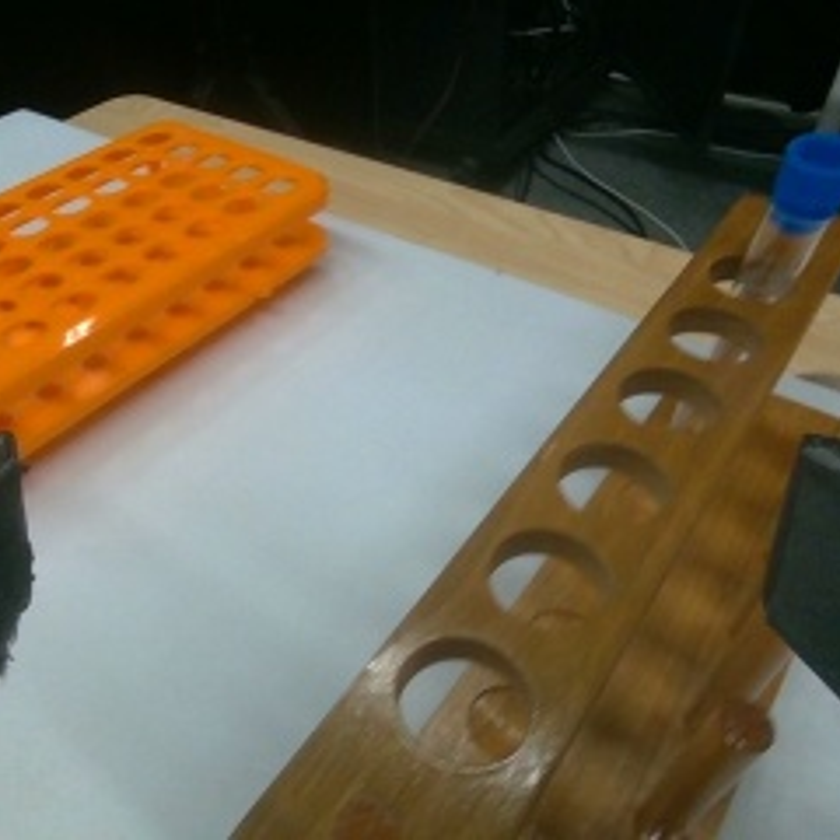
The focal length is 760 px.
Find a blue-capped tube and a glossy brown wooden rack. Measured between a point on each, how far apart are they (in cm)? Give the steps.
Blue-capped tube: pixel (827, 159), depth: about 17.6 cm
Glossy brown wooden rack: pixel (582, 652), depth: about 13.3 cm
Offset across the image: about 12.5 cm
Depth offset = 17.6 - 13.3 = 4.3 cm
Total distance = sqrt(offset across the image^2 + depth offset^2) = sqrt(12.5^2 + 4.3^2) = 13.2 cm
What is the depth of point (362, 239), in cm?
39.7
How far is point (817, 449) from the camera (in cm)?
7.8
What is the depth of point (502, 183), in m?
1.70
